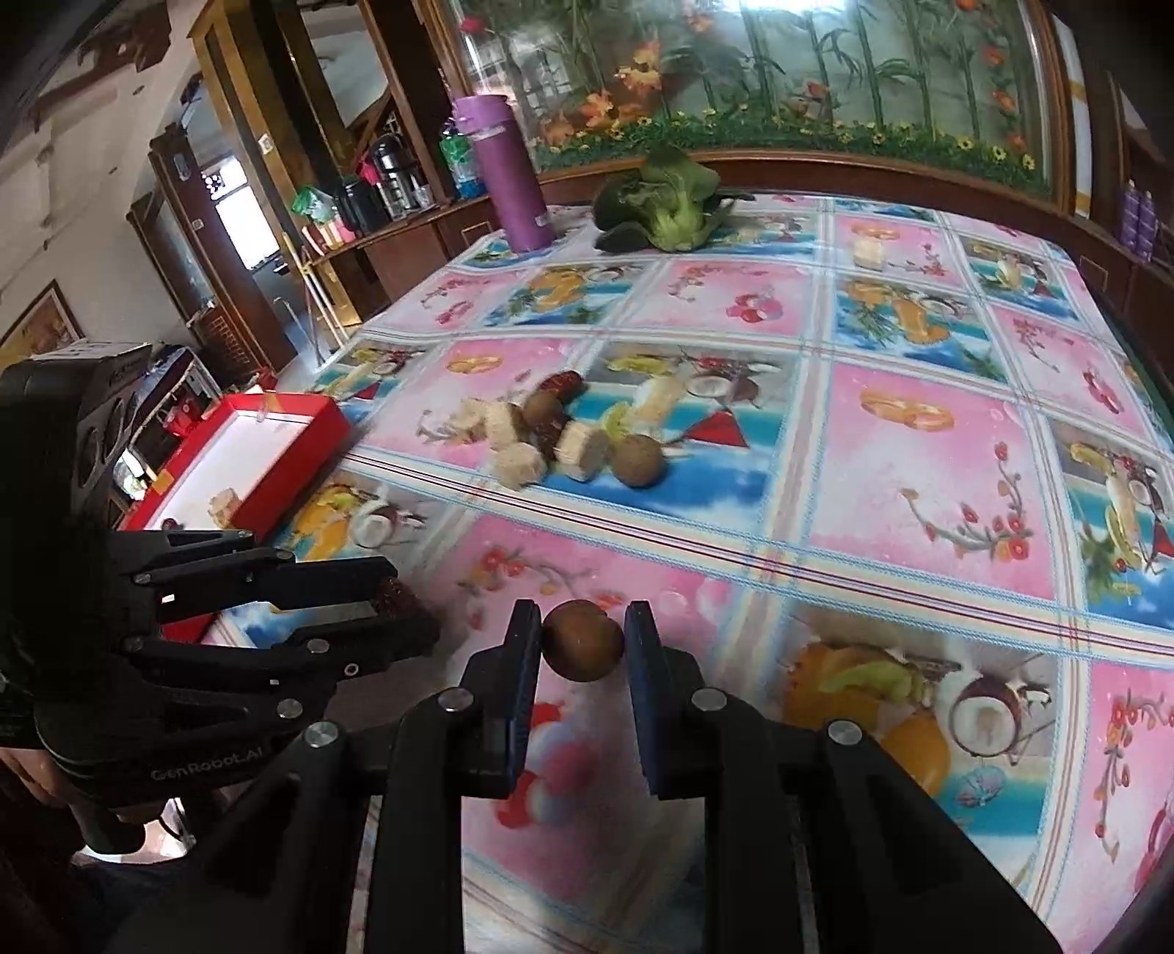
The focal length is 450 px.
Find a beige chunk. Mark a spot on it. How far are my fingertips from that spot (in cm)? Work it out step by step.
Where the fingertips would meet: pixel (585, 620), depth: about 12.9 cm
Beige chunk: pixel (585, 445), depth: about 19.8 cm
Ahead = object depth - fingertip depth = 19.8 - 12.9 = 6.9 cm
Right of the fingertips: about 0.0 cm
Down from the fingertips: about -5.9 cm
Straight-line distance = sqrt(ahead^2 + right^2 + down^2) = sqrt(6.9^2 + 0.0^2 + (-5.9)^2) = 9.1 cm
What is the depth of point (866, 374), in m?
0.208
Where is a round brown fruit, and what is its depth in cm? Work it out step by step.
Pixel: (580, 637)
Edge pixels: (549, 613), (611, 671)
Size in the image = sqrt((611 - 549)^2 + (671 - 613)^2) = 85 px
True size: about 2.4 cm
Depth = focal length * true size / size in the image = 450 * 2.4 / 85 = 12.7 cm
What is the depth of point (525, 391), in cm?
27.6
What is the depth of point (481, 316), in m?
0.383
